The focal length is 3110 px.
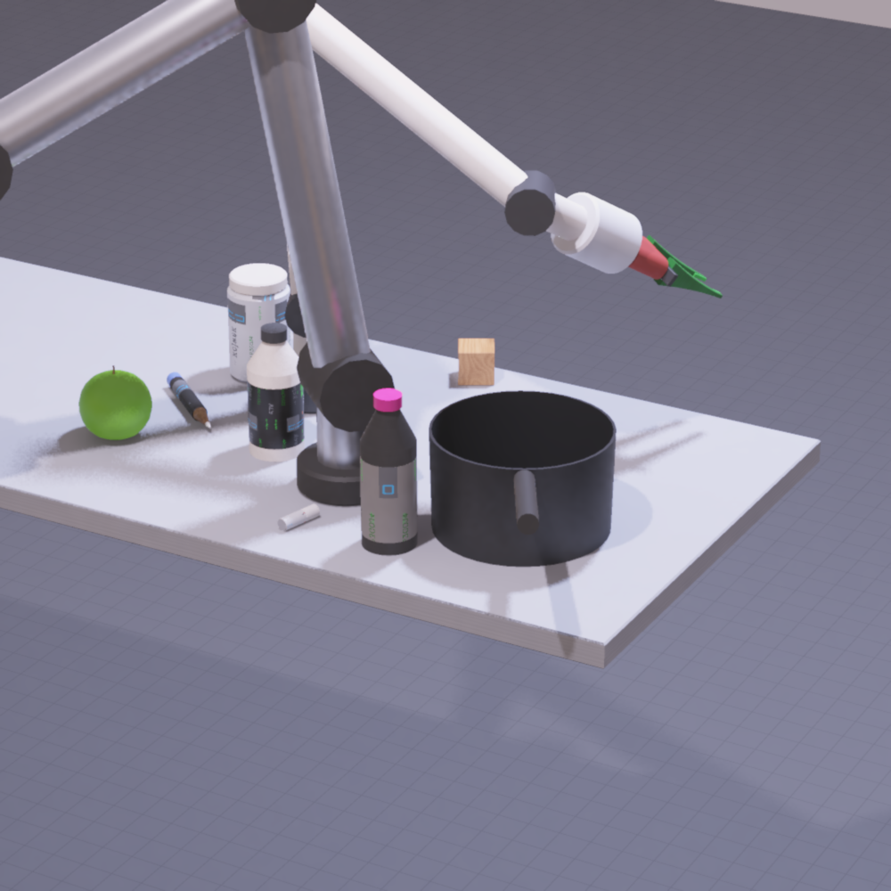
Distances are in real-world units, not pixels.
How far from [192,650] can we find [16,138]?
1861 millimetres

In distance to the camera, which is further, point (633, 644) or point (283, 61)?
point (633, 644)

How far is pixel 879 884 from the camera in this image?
4.31m

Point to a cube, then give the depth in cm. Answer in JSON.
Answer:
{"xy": [476, 362], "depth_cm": 368.0}

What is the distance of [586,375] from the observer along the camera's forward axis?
5.88 metres

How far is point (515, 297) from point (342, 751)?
5.871ft

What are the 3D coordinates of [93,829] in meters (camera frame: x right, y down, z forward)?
(-0.503, 0.547, 4.443)

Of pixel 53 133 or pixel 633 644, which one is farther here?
pixel 633 644

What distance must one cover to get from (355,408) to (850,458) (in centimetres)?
234.3

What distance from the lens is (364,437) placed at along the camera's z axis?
3.26 meters

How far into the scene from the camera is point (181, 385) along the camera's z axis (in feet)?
11.97

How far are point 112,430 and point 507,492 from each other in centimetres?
53.1

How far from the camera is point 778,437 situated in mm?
3564

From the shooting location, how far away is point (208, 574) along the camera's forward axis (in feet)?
16.90

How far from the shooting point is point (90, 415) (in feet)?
11.55

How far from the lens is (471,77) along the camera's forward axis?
24.548 ft

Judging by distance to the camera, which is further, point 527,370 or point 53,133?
point 527,370

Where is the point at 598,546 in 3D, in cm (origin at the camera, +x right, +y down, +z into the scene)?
(16.2, 10.7, 331.0)
